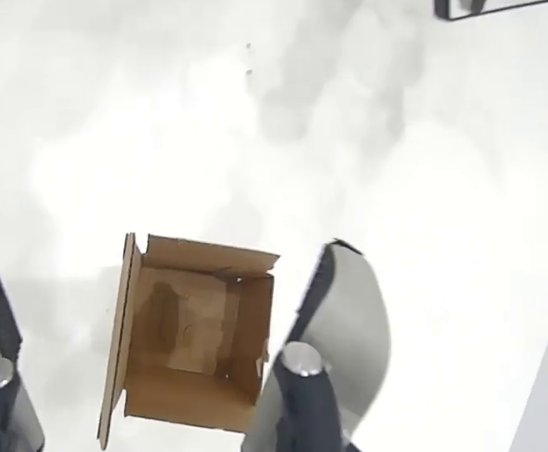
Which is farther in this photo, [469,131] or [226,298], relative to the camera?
[469,131]

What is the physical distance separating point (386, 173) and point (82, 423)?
0.322 metres

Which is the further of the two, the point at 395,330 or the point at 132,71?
the point at 395,330

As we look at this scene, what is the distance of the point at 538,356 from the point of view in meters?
0.402

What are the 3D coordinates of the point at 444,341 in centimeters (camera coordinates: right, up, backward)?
(14.1, -10.0, -37.3)

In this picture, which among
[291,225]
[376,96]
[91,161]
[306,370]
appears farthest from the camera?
[376,96]

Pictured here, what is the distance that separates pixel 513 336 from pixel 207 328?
0.277m

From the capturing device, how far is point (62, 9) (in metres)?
0.304

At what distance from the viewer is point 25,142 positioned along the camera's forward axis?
0.279 meters

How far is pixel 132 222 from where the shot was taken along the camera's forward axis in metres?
0.298

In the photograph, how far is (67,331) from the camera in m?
0.268

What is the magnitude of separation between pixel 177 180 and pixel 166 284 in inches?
3.30

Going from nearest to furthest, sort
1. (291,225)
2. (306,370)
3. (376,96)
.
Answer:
(306,370)
(291,225)
(376,96)

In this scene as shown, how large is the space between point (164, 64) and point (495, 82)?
1.007ft

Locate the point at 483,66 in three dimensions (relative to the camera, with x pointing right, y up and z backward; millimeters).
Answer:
(187, 144, -430)

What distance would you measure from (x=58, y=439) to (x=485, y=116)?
0.461 m

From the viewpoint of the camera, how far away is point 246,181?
334 millimetres

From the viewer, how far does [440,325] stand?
37.4cm

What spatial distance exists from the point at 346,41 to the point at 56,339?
350 mm

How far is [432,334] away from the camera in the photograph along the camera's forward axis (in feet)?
1.215

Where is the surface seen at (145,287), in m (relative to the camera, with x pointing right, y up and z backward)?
(-0.098, -0.047, -0.289)

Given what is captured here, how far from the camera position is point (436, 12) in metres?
0.316
